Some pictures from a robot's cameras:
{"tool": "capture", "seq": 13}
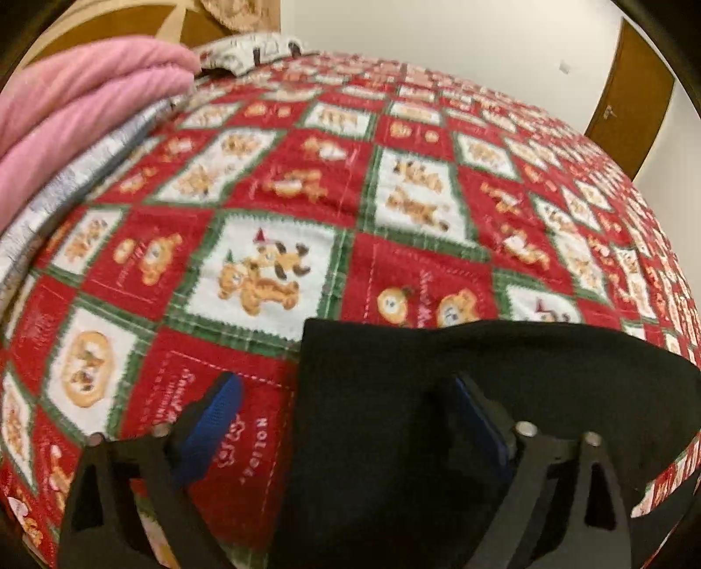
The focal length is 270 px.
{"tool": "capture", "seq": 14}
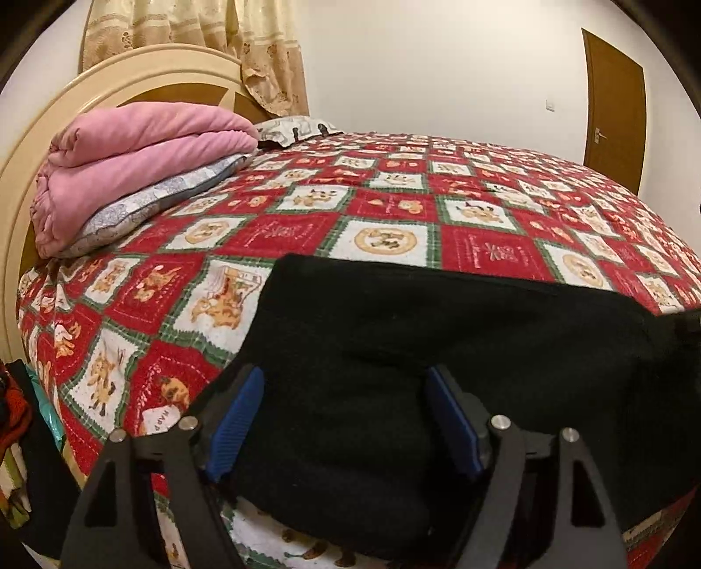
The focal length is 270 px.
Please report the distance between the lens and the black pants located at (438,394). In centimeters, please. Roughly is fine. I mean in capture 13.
From the lens, the black pants located at (438,394) are about 11 centimetres away.
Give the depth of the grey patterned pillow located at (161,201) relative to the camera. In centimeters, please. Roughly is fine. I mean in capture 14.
From where the picture was taken, the grey patterned pillow located at (161,201) is about 36 centimetres away.
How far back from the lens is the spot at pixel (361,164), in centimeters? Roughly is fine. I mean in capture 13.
The camera sees the spot at pixel (361,164) at a depth of 23 centimetres.
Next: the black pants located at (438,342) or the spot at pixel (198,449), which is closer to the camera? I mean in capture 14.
In the depth comparison of the black pants located at (438,342) and the spot at pixel (198,449), the closer one is the spot at pixel (198,449).
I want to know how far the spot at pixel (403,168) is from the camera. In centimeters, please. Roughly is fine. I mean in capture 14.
In camera coordinates, the spot at pixel (403,168) has a depth of 45 centimetres.
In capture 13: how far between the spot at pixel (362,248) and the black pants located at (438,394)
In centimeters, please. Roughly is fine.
Taking depth into account, the spot at pixel (362,248) and the black pants located at (438,394) are 10 centimetres apart.
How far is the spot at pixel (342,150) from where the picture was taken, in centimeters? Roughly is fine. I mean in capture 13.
From the look of it, the spot at pixel (342,150) is 24 centimetres from the camera.
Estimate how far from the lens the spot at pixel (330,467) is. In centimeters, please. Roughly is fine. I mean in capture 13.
Measured from the camera, the spot at pixel (330,467) is 9 centimetres away.
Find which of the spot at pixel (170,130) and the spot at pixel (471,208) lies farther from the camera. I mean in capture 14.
Seen from the camera, of the spot at pixel (170,130) and the spot at pixel (471,208) the further one is the spot at pixel (170,130).
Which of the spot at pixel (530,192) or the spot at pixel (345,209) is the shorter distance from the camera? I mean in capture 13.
Measured from the camera, the closer of the spot at pixel (530,192) and the spot at pixel (345,209) is the spot at pixel (345,209).
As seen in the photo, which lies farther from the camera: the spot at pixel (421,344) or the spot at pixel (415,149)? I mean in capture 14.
Checking the spot at pixel (421,344) against the spot at pixel (415,149), the farther from the camera turns out to be the spot at pixel (415,149).
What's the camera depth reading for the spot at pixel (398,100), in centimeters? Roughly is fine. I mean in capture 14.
In camera coordinates, the spot at pixel (398,100) has a depth of 169 centimetres.
